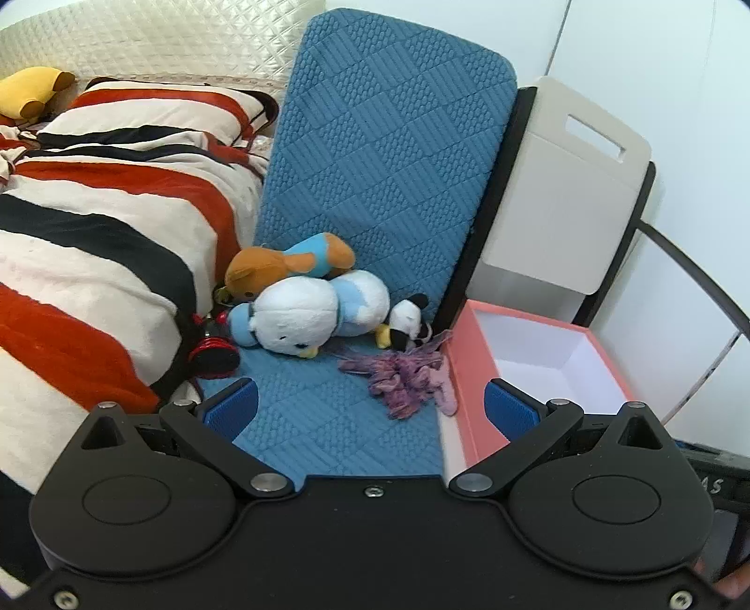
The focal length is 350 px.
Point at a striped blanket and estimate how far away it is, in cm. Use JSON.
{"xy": [134, 206], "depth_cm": 37.6}
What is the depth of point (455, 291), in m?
0.613
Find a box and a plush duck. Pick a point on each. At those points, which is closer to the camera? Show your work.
Box: at (551, 359), depth ≈ 68.6 cm
Plush duck: at (298, 312), depth ≈ 45.6 cm
Depths: 45.6 < 68.6
Answer: plush duck
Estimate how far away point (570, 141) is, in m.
0.489
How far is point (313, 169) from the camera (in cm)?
51.5
